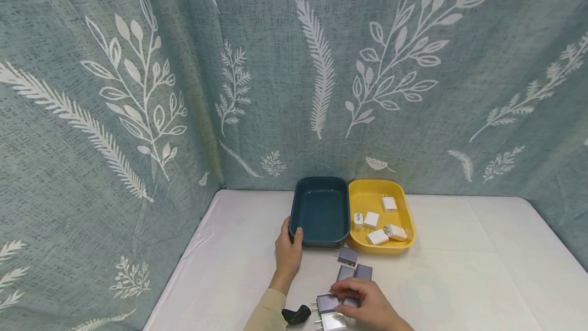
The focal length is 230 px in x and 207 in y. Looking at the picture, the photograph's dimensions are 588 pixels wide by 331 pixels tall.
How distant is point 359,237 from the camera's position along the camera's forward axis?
2.052 ft

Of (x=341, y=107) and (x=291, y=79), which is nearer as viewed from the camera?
(x=291, y=79)

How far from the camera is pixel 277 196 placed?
0.789m

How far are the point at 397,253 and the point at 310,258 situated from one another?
0.226m

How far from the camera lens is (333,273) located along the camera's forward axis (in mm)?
551

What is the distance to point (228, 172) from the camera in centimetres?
72.1

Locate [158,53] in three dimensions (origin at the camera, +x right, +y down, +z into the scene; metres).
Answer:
(-0.255, -0.217, 0.399)

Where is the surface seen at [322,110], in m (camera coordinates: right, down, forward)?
(0.042, -0.134, 0.507)

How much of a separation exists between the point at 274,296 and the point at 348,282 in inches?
6.32

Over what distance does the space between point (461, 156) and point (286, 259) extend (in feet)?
1.715

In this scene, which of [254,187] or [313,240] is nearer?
[313,240]

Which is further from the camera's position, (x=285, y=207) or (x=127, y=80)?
(x=285, y=207)

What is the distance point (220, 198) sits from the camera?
76.0cm

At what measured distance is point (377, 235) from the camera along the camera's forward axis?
60.7 centimetres

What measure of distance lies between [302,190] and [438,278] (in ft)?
1.422

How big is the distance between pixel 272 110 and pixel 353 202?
41.3cm

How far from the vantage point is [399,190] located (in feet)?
2.238

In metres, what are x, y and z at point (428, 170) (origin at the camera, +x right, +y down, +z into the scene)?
(0.346, 0.018, 0.634)

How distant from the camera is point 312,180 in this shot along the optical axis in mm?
755

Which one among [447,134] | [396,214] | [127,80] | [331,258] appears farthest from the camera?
[396,214]

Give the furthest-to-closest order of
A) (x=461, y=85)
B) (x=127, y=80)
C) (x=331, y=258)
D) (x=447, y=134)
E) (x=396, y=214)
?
(x=396, y=214), (x=331, y=258), (x=447, y=134), (x=461, y=85), (x=127, y=80)

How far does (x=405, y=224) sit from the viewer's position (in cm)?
64.1

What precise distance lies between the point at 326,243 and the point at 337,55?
50.3 centimetres
